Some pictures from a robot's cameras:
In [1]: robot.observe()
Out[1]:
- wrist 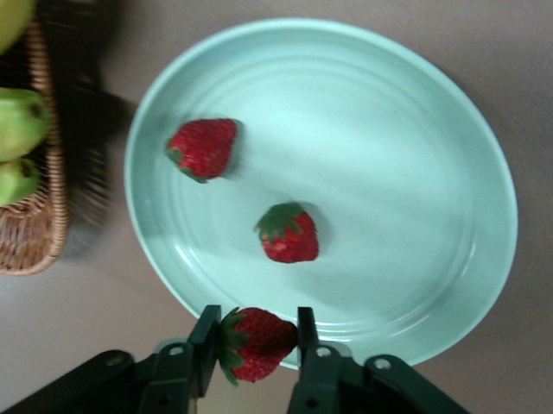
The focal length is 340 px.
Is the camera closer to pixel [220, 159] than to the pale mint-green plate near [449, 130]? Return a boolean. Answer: false
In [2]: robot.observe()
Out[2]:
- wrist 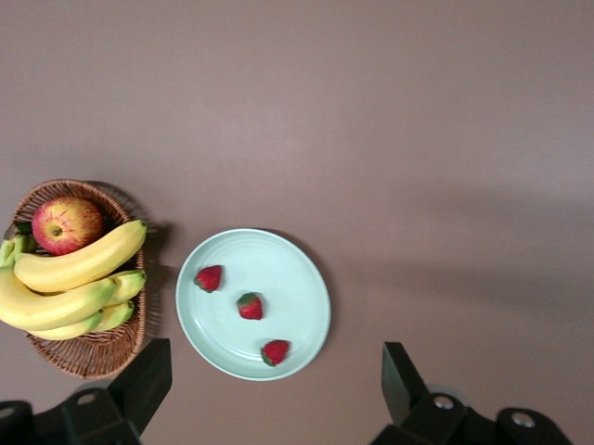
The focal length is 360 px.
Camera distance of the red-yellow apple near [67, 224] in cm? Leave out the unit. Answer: 42.4
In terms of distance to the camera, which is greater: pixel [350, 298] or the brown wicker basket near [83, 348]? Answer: brown wicker basket near [83, 348]
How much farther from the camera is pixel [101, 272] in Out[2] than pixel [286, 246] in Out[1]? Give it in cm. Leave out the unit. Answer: 24.9
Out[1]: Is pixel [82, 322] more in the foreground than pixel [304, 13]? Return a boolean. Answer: false
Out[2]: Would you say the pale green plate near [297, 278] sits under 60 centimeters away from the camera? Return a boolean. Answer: true
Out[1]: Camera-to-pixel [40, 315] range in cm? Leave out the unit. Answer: 35.9
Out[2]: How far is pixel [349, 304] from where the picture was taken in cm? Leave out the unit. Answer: 44.5
